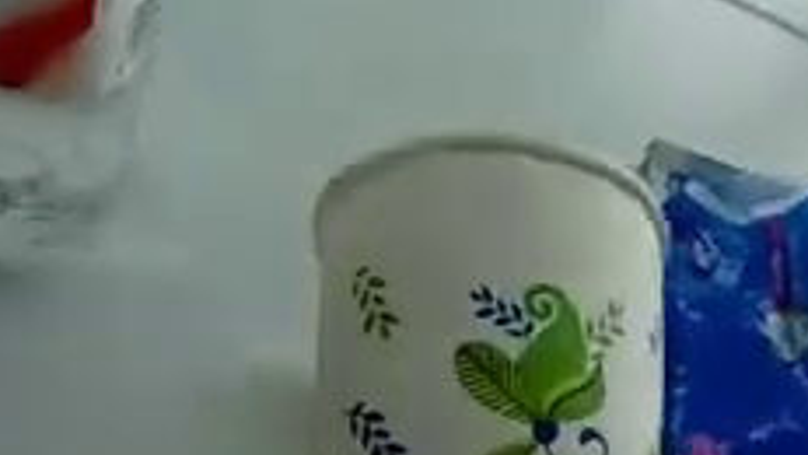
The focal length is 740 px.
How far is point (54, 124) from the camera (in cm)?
12.3
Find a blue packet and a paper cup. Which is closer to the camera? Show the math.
Blue packet: pixel (774, 393), depth ≈ 21.0 cm
Paper cup: pixel (487, 264), depth ≈ 10.4 cm
Depths: 10.4 < 21.0
Closer: paper cup
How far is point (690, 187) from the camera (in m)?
0.252
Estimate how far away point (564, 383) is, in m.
0.100
